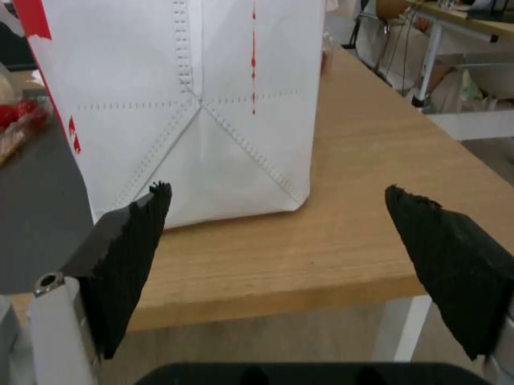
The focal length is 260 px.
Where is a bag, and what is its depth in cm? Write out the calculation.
Pixel: (190, 94)
Endpoints: (58, 113), (315, 113)
Size in the image = 315 - 58 = 257 px
Physical size ~ 21.0 cm
Depth = focal length * physical size / size in the image = 260 * 21.0 / 257 = 21.2 cm
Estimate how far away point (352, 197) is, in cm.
29.1
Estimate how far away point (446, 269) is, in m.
0.09
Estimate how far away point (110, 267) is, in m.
0.08
